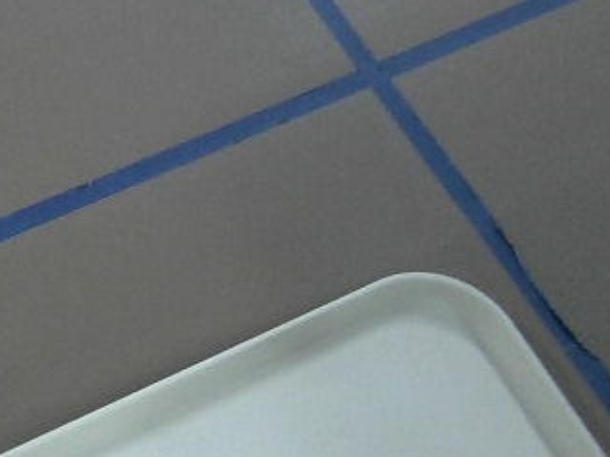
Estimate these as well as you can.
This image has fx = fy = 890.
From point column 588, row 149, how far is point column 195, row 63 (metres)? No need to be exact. 0.17 m
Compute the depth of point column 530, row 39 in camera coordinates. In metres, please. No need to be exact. 0.40 m
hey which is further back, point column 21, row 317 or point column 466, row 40 point column 466, row 40
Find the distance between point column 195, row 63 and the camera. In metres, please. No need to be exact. 0.38 m
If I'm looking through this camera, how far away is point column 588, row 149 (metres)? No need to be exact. 0.38 m
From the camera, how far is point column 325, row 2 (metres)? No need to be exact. 0.40 m
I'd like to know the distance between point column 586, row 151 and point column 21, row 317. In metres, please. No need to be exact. 0.23 m
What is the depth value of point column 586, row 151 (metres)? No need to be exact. 0.38 m
